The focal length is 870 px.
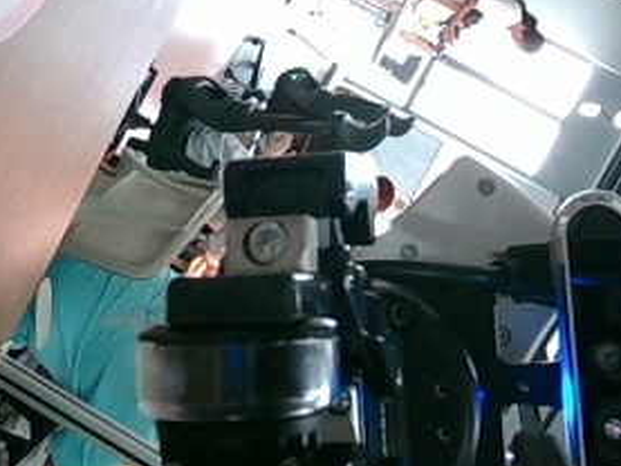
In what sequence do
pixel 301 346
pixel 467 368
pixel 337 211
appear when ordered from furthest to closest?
pixel 467 368
pixel 337 211
pixel 301 346

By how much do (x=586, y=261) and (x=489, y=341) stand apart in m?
0.041

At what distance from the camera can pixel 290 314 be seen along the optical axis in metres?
0.222

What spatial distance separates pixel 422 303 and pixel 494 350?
0.028 meters

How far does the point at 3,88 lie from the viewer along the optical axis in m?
1.041

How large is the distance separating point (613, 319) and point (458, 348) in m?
0.049

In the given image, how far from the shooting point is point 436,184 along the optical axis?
0.336 meters

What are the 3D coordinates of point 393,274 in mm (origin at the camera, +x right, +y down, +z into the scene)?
(28, 14, 300)

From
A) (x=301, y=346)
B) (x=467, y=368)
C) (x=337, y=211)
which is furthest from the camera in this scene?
(x=467, y=368)

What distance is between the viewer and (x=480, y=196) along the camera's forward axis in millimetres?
325

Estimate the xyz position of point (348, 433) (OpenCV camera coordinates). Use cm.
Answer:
(1.0, 5.0, 22.6)

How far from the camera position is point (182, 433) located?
22.2cm

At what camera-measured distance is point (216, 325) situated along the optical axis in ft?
0.732

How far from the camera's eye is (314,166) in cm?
25.7

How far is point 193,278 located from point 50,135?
1.097 meters

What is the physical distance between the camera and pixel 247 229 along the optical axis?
0.254 m

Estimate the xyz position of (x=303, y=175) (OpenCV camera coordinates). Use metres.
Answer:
(-0.002, -0.017, 0.256)

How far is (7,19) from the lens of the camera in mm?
914

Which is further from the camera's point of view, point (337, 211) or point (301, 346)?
point (337, 211)

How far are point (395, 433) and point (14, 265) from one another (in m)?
1.253

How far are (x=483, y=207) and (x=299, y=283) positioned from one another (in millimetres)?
118

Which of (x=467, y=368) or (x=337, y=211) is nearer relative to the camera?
(x=337, y=211)
